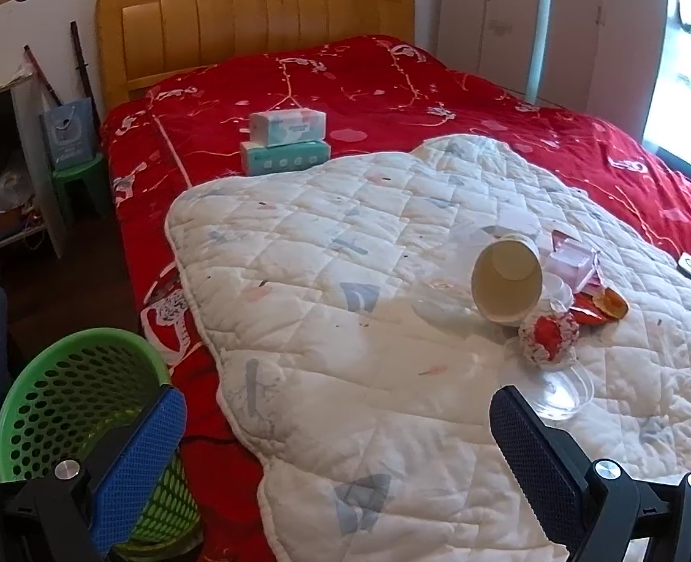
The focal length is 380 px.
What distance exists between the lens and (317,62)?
1.485 m

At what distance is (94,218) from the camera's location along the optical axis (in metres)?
1.489

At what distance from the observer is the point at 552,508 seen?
0.219 ft

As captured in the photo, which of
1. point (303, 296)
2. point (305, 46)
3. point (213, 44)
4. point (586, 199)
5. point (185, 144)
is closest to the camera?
point (303, 296)

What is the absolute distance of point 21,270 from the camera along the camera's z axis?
1.175m

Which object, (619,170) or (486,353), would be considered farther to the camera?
(619,170)

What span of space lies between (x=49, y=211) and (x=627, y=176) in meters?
2.087

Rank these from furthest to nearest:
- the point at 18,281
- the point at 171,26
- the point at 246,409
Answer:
the point at 171,26
the point at 18,281
the point at 246,409

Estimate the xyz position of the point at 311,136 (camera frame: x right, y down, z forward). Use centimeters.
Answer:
(-6.2, -26.8, 66.5)

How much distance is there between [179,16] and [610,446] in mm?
1943

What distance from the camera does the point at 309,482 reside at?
0.233 m

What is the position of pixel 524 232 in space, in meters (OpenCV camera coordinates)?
(0.235, -0.064, 0.457)

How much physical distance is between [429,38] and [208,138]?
2094mm

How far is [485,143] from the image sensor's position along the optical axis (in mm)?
822

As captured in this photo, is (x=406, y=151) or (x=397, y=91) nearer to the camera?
(x=406, y=151)

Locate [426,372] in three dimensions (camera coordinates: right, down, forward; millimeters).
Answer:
(65, 74, 295)

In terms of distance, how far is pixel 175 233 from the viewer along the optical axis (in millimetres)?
522

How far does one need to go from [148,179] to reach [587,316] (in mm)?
872

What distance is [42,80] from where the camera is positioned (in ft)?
3.703

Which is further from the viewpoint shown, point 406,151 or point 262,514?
point 406,151

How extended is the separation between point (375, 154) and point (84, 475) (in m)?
0.725

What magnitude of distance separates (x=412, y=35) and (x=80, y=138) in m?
1.930

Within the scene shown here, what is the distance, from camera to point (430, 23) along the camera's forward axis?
2062 millimetres
